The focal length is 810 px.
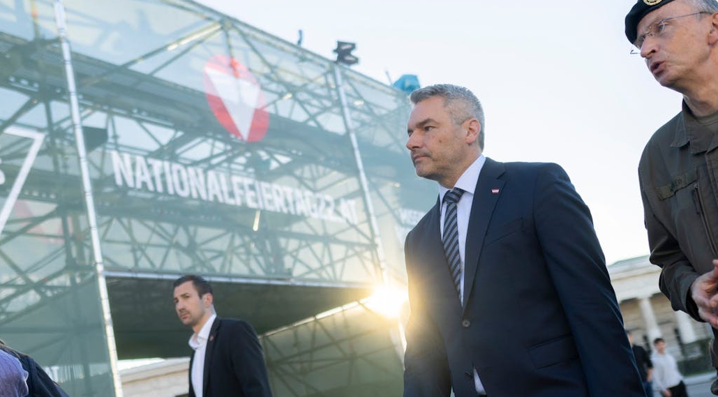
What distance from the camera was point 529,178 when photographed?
8.39 ft

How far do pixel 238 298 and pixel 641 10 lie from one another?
7451mm

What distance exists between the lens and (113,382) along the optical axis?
21.0ft

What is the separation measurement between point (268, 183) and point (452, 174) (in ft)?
21.3

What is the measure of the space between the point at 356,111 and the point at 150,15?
3489 millimetres

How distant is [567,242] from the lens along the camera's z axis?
7.74 ft

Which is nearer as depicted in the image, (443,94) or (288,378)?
(443,94)

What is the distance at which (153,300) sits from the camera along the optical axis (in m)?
8.54

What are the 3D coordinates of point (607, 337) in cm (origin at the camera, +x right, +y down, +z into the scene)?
(69, 39, 222)

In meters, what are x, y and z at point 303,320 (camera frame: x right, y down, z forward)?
(-0.78, 1.71, 11.23)

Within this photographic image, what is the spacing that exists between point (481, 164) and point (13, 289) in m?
4.65

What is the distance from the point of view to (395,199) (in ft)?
37.7

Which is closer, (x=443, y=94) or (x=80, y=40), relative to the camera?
(x=443, y=94)

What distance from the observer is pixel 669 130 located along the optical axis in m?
2.40

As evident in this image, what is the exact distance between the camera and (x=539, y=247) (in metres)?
2.45

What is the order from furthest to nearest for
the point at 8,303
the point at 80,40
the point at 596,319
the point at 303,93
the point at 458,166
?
the point at 303,93
the point at 80,40
the point at 8,303
the point at 458,166
the point at 596,319

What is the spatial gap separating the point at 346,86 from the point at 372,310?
3.12m

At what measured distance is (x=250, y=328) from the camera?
4574 mm

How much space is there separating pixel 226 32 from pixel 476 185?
24.0 feet

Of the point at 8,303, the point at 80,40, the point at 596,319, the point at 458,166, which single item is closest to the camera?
the point at 596,319

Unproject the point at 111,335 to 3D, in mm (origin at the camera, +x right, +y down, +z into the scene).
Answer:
(-1972, 1094, 6439)

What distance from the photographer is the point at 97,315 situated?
257 inches
